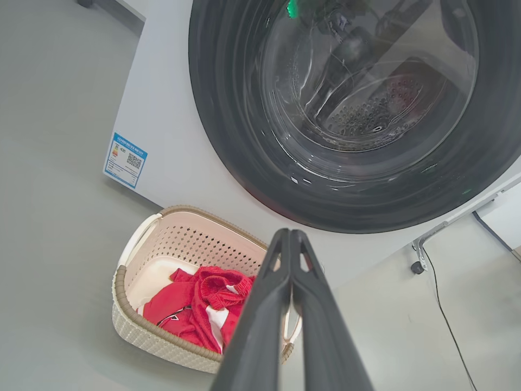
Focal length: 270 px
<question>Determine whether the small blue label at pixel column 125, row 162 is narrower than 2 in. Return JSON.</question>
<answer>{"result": false}</answer>
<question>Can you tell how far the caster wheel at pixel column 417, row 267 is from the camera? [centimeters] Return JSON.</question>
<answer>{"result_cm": 114.0}</answer>
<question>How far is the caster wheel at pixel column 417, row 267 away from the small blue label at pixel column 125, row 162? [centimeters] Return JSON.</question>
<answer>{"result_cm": 113.9}</answer>
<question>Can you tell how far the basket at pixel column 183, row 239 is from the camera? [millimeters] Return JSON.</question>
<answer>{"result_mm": 476}</answer>
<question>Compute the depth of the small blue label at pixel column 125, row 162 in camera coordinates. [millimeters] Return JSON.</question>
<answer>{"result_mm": 482}</answer>
